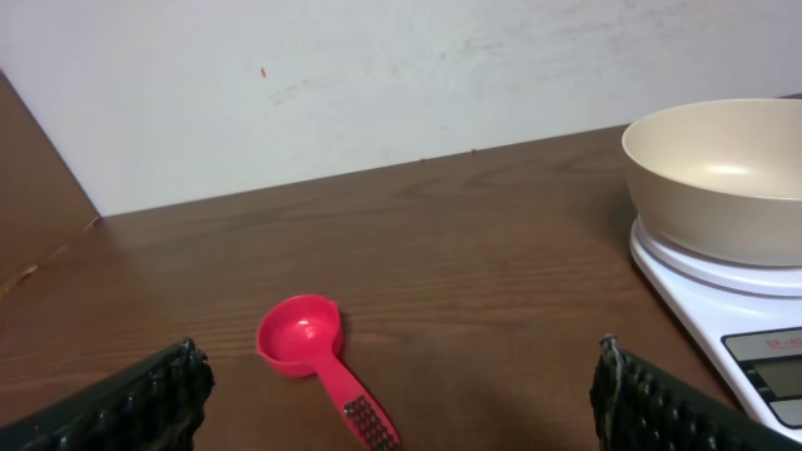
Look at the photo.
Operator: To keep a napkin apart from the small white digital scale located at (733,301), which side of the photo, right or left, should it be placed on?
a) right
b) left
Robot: b) left
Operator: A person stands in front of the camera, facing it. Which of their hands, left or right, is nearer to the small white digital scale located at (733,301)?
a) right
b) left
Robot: b) left
